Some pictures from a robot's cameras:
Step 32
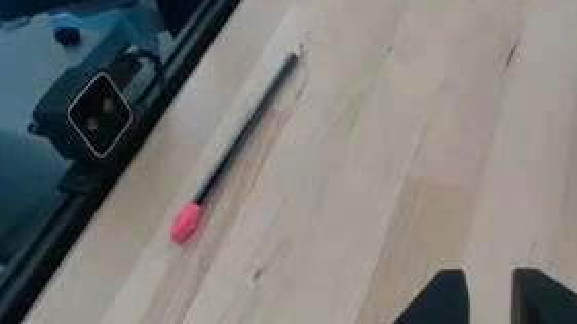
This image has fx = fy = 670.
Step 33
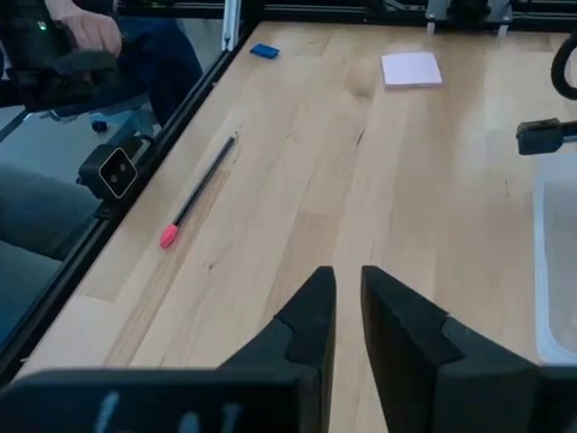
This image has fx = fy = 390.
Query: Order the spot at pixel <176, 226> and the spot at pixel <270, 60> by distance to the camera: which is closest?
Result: The spot at pixel <176, 226>.
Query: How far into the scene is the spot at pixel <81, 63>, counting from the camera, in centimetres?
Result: 39.9 centimetres.
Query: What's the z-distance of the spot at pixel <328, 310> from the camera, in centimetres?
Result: 7.5 centimetres.
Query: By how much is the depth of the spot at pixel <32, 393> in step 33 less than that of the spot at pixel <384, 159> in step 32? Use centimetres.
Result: 39.0 centimetres.
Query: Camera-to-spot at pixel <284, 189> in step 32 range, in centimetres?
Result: 42.9 centimetres.
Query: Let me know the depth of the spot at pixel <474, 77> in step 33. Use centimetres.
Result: 52.2 centimetres.
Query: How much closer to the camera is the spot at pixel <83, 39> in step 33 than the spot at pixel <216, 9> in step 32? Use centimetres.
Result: 15.7 centimetres.
